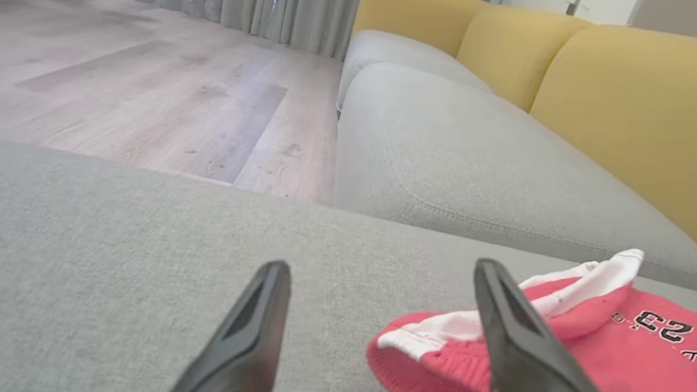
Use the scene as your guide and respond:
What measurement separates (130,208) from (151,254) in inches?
2.56

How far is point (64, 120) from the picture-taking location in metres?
1.319

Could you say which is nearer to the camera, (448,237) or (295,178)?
(448,237)

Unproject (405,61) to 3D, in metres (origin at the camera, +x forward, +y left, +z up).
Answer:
(1.698, -0.205, 0.479)

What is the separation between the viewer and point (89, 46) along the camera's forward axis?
2070mm

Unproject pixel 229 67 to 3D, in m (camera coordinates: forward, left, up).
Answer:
(2.381, 0.579, 0.624)

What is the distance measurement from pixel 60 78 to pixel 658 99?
1750 mm

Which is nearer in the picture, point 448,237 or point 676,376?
point 676,376

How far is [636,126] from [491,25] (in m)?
1.362

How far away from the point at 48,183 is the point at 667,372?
400 millimetres

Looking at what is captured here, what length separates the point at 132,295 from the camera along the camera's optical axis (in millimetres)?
233

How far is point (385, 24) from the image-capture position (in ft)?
8.931

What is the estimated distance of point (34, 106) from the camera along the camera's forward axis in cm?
135.6

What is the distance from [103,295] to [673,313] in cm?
38.4

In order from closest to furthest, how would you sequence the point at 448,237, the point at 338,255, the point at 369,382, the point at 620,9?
the point at 369,382 → the point at 338,255 → the point at 448,237 → the point at 620,9

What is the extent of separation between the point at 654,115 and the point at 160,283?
1089 mm

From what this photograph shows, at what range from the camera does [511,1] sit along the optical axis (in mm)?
3006

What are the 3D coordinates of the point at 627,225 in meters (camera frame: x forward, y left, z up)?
(0.654, -0.410, -0.042)

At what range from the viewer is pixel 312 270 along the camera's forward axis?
11.42 inches

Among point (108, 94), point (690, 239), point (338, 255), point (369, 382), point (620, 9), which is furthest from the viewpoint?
point (620, 9)

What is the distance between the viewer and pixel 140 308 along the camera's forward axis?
8.89 inches

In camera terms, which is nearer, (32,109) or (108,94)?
(32,109)

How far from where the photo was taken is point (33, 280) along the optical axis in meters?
0.229
